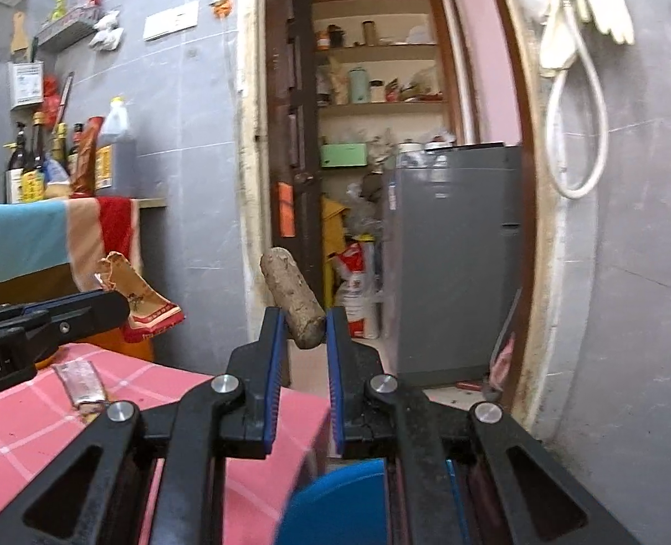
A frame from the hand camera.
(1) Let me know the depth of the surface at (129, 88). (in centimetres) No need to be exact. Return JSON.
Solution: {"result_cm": 69}
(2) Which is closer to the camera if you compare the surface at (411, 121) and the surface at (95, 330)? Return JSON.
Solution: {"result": "surface at (95, 330)"}
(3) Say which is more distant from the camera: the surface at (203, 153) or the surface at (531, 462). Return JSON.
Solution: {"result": "surface at (203, 153)"}
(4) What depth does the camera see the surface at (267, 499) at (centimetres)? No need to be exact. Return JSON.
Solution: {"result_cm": 22}
